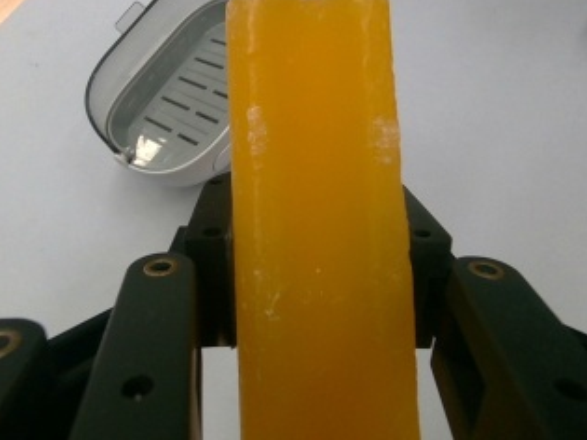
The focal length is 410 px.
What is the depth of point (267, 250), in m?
0.075
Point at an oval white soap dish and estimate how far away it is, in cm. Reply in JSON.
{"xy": [159, 112], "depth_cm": 23.9}
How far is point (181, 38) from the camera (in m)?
0.251
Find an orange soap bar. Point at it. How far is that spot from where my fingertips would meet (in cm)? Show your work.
Where the fingertips would meet: at (310, 223), depth ≈ 11.2 cm
Orange soap bar: at (317, 224), depth ≈ 7.6 cm
Ahead = object depth - fingertip depth = 7.6 - 11.2 = -3.6 cm
Right of the fingertips ≈ -0.2 cm
Down from the fingertips ≈ 0.0 cm
Straight-line distance = √(ahead² + right² + down²) = √((-3.6)² + (-0.2)² + 0.0²) = 3.6 cm
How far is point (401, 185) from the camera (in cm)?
7.9
